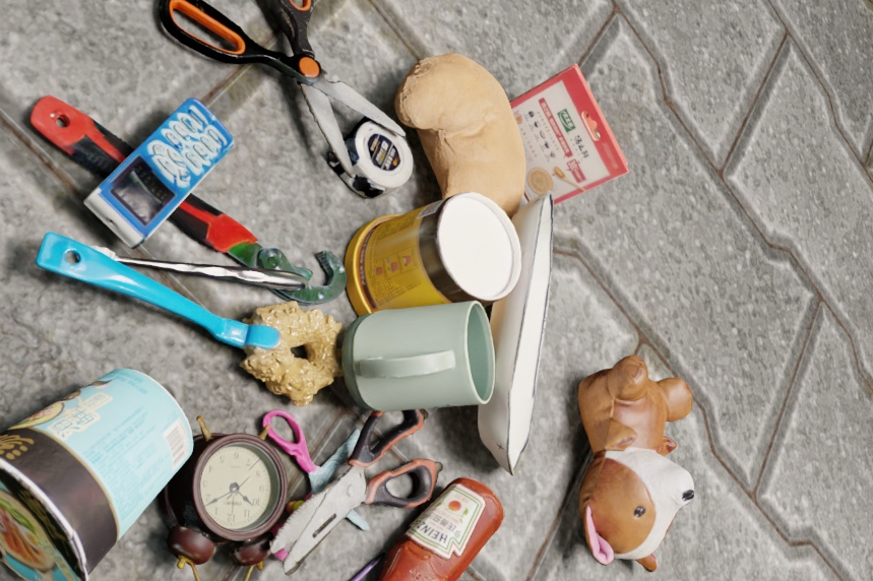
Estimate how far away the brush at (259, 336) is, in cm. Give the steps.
Edges: (47, 233), (330, 385)
True span parallel to the image plane ≈ 23.6 cm
Span in the image = √((330 − 47)² + (385 − 233)²) = 321 px
Focal length ≈ 930 px
Distance from the camera = focal length × true span / span in the image = 930 × 23.6 / 321 = 68.4 cm
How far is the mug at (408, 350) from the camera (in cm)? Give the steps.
Edges: (340, 356), (494, 356)
True span parallel to the image plane ≈ 12.1 cm
Span in the image = 494 − 340 = 154 px
Distance from the camera = focal length × true span / span in the image = 930 × 12.1 / 154 = 73.1 cm
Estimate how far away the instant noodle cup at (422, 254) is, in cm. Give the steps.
Edges: (344, 259), (520, 244)
True span parallel to the image plane ≈ 15.1 cm
Span in the image = √((520 − 344)² + (259 − 244)²) = 177 px
Distance from the camera = focal length × true span / span in the image = 930 × 15.1 / 177 = 79.3 cm
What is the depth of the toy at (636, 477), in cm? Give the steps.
Edges: (637, 356), (636, 562)
True span parallel to the image plane ≈ 20.0 cm
Span in the image = √((637 − 636)² + (562 − 356)²) = 206 px
Distance from the camera = focal length × true span / span in the image = 930 × 20.0 / 206 = 90.3 cm
